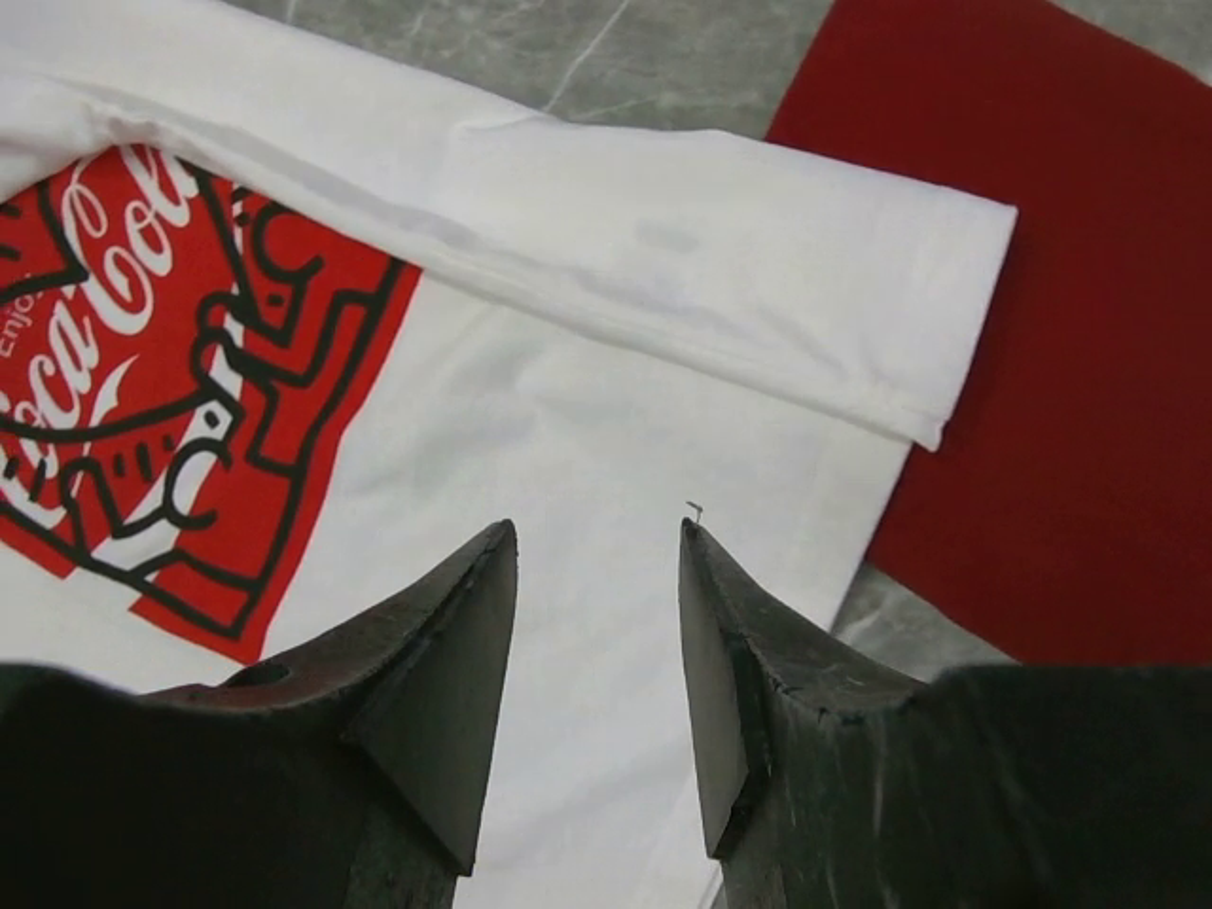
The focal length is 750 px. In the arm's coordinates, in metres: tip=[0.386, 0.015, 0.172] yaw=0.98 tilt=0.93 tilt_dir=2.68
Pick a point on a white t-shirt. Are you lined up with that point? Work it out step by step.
White t-shirt: at (633, 322)
Where the gripper would land if it went straight down: (676, 512)
Offset right in the image: about -0.014 m
Offset up in the image: about 0.075 m
Image right, in the arm's axes = (cos(yaw), sin(yaw)) = (cos(0.98), sin(0.98)) = (0.557, 0.830)
Image up, in the arm's axes = (-sin(yaw), cos(yaw)) = (-0.830, 0.557)
Move = offset right * image right + offset up * image up = -0.014 * (0.557, 0.830) + 0.075 * (-0.830, 0.557) = (-0.070, 0.030) m
Target = tip + move = (0.386, 0.015) + (-0.070, 0.030) = (0.316, 0.045) m
Length of the move = sqrt((-0.070)^2 + 0.030^2) = 0.076 m
Lined up (within 0.02 m)? 0.076 >= 0.02, so no
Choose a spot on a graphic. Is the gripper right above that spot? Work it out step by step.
Graphic: at (196, 336)
Where the gripper would land if it went straight down: (676, 512)
Offset right in the image: about -0.223 m
Offset up in the image: about 0.081 m
Image right, in the arm's axes = (cos(yaw), sin(yaw)) = (cos(0.98), sin(0.98)) = (0.557, 0.830)
Image up, in the arm's axes = (-sin(yaw), cos(yaw)) = (-0.830, 0.557)
Move = offset right * image right + offset up * image up = -0.223 * (0.557, 0.830) + 0.081 * (-0.830, 0.557) = (-0.191, -0.140) m
Target = tip + move = (0.386, 0.015) + (-0.191, -0.140) = (0.195, -0.125) m
Length of the move = sqrt((-0.191)^2 + (-0.140)^2) = 0.237 m
Lined up (within 0.02 m)? 0.237 >= 0.02, so no
